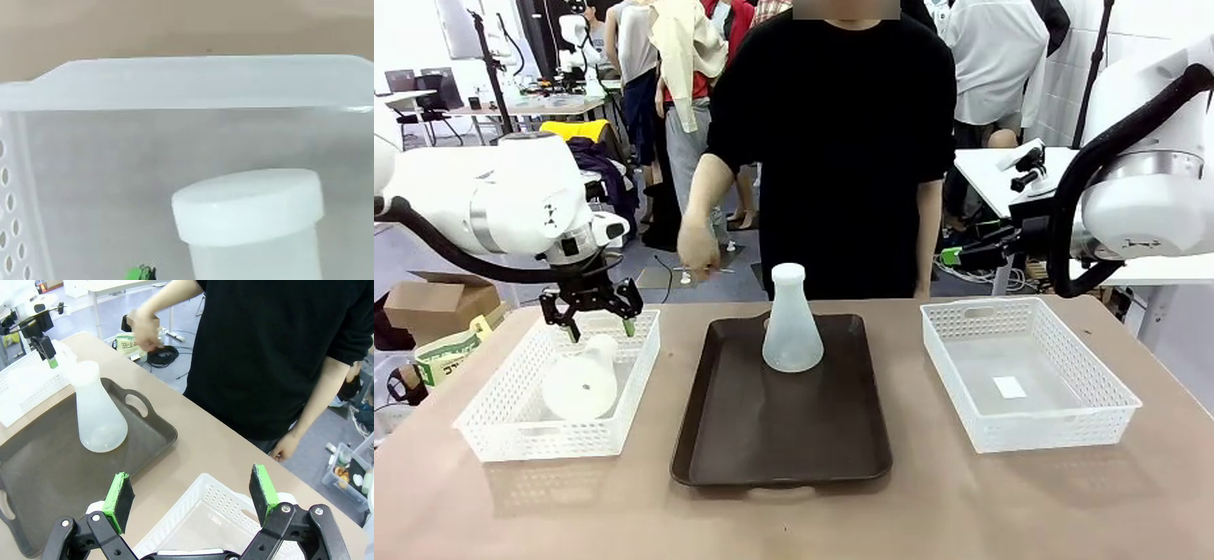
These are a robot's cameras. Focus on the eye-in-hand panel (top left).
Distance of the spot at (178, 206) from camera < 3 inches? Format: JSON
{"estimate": false}
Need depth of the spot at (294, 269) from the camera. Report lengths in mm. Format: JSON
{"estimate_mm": 148}
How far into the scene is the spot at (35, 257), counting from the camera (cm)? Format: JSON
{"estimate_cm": 22.1}
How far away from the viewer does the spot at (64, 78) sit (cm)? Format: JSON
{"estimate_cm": 11.7}
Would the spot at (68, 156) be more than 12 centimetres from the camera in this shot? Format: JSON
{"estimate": true}
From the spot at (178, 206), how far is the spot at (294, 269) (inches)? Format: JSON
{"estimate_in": 1.7}
